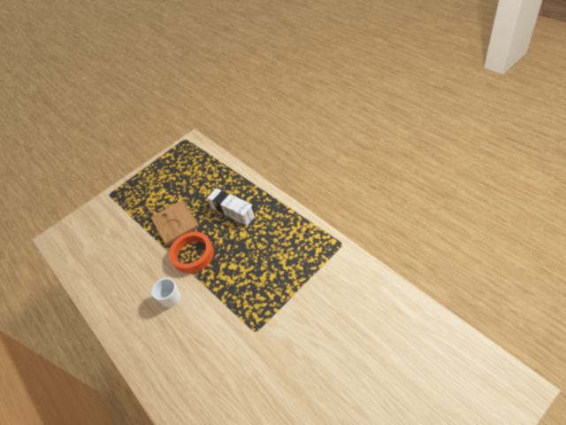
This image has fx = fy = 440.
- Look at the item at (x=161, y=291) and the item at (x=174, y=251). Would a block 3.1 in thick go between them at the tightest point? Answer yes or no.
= no
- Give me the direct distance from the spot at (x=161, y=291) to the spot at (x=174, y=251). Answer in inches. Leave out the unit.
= 3.9
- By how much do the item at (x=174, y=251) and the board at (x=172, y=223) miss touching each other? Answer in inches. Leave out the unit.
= 0.7
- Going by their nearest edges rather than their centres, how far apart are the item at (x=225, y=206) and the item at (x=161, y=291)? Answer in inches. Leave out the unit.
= 8.2
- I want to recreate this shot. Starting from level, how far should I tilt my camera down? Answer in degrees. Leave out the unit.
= 50
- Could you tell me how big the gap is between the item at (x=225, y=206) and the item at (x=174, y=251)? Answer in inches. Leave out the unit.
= 3.1
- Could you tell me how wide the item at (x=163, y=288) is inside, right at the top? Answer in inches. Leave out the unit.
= 1.8
